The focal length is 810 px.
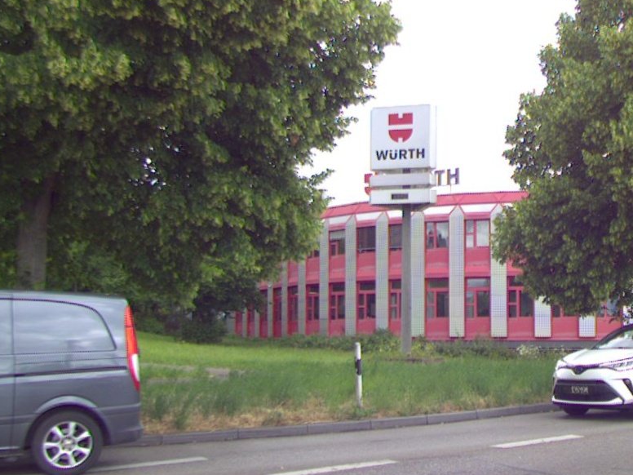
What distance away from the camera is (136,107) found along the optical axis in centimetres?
995

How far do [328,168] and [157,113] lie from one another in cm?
371

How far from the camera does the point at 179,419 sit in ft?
36.8

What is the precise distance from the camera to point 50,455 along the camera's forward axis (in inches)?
327

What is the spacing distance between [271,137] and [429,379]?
5.34 m

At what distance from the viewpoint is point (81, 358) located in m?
8.49

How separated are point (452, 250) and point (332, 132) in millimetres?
28075

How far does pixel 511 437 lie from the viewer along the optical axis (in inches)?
377

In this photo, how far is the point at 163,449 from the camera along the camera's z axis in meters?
10.2

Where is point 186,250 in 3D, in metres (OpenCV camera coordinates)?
(-2.27, 0.25, 15.07)

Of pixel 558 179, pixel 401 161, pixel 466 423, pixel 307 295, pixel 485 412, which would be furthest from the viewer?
pixel 307 295

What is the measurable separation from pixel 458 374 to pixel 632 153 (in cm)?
579

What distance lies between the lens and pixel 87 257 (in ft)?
45.5

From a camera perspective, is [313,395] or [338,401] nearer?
[338,401]

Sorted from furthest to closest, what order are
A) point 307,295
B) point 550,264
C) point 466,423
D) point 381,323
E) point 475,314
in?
point 307,295, point 381,323, point 475,314, point 550,264, point 466,423

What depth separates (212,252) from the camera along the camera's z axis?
13731mm

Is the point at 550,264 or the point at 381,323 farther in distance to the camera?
the point at 381,323

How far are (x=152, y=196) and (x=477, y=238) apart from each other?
2958 centimetres

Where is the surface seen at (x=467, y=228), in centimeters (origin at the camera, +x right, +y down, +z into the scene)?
(755, -47, 3985)

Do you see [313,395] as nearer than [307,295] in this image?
Yes

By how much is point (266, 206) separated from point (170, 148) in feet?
7.27

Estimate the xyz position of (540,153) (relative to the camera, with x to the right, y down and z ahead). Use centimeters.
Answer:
(594, -216, 2106)

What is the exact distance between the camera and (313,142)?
44.0 feet
